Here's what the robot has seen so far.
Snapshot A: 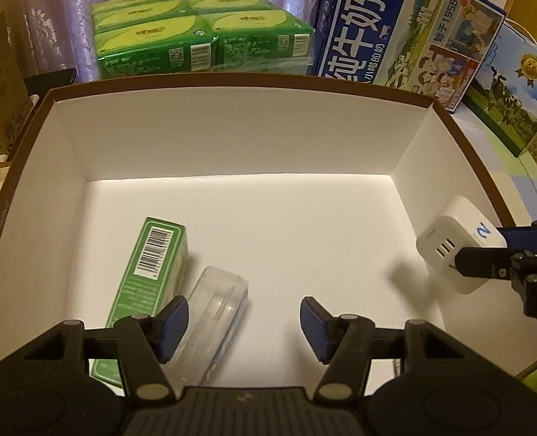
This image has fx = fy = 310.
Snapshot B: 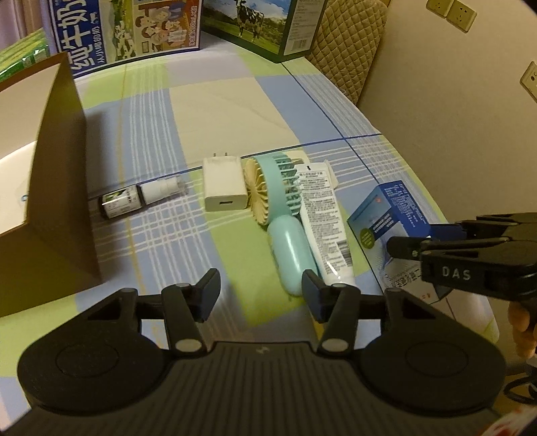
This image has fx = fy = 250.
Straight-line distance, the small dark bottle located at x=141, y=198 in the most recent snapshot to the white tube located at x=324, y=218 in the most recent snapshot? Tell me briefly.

About 6.9 in, straight-line.

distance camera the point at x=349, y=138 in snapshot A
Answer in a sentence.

It's 11.5 in away.

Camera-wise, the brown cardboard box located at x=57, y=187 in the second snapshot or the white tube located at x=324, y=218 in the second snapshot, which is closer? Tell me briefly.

The brown cardboard box.

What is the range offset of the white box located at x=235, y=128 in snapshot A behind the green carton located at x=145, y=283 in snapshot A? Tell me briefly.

3.2 in behind.

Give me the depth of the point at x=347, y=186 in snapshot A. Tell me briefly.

13.0 in from the camera.

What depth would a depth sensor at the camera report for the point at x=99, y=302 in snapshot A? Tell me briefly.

8.8 in from the camera.

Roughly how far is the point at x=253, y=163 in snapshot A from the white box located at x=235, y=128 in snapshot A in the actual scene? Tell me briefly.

1.9 in

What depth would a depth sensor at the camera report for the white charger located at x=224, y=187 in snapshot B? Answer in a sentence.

That's 9.2 in.

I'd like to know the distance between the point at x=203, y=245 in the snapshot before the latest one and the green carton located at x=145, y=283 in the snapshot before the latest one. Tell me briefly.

Around 3.5 in, point to point.

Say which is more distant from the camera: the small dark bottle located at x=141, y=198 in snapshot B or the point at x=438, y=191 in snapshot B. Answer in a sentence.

The point at x=438, y=191 in snapshot B sits farther back.

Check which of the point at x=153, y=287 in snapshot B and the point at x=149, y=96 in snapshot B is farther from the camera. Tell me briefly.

The point at x=149, y=96 in snapshot B, I'd say.

